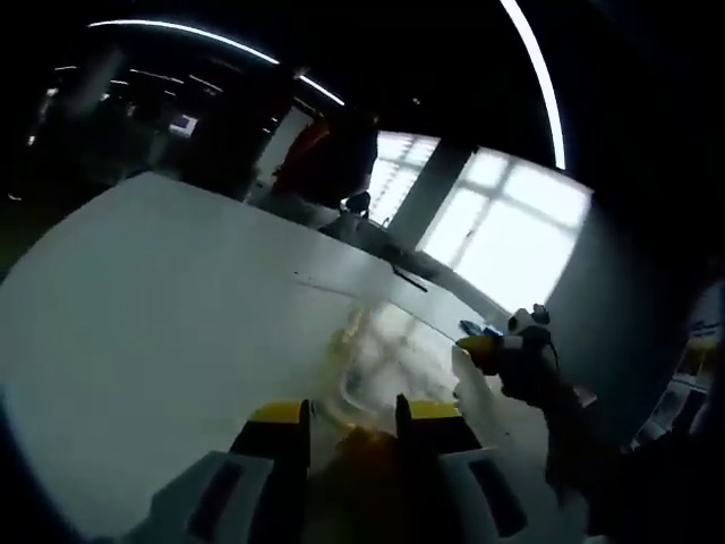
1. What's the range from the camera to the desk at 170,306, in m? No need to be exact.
I'd say 0.20 metres.
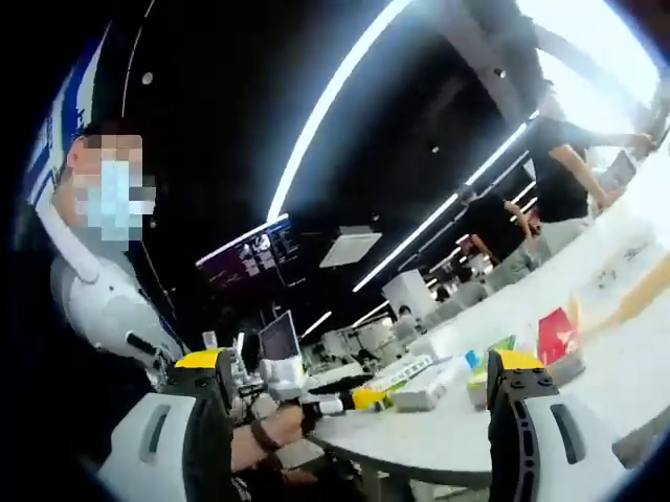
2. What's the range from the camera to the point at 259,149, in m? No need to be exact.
I'd say 1.94 metres.
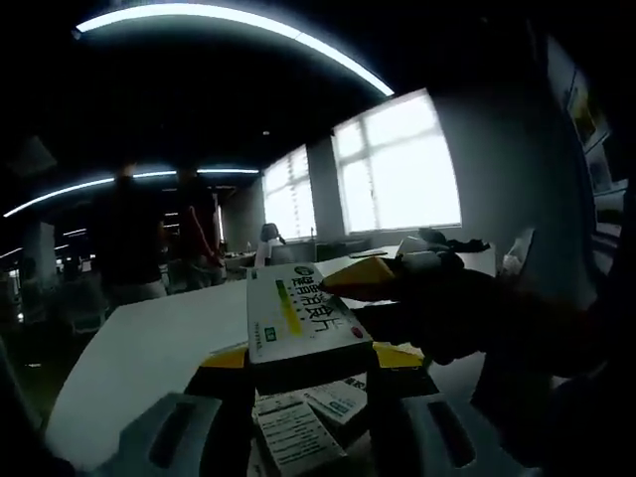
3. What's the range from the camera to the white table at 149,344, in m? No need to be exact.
I'd say 0.37 metres.
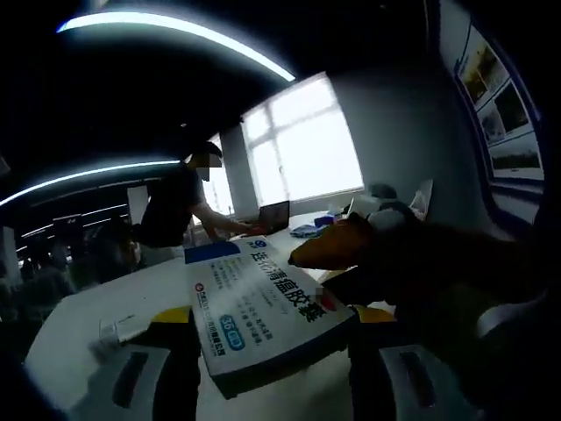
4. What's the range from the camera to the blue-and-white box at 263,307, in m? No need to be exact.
I'd say 0.09 metres.
